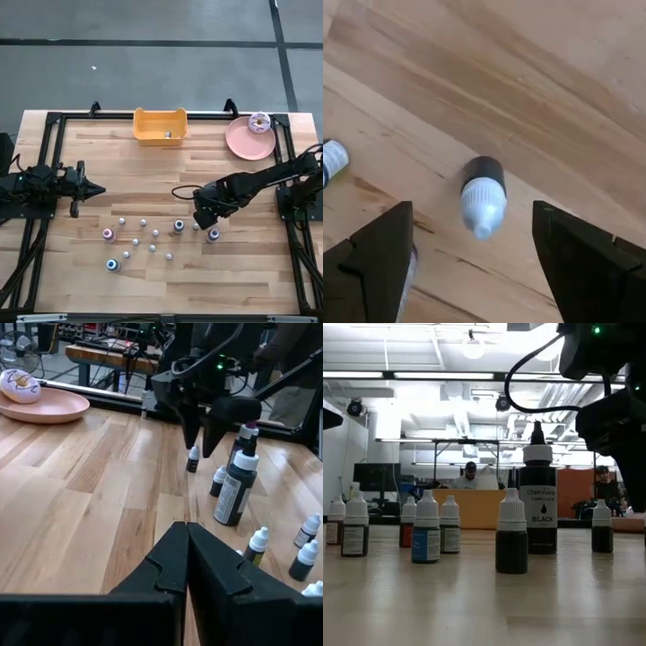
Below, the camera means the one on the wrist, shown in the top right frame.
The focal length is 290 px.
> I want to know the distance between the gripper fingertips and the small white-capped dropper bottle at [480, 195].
It measures 0.7cm.
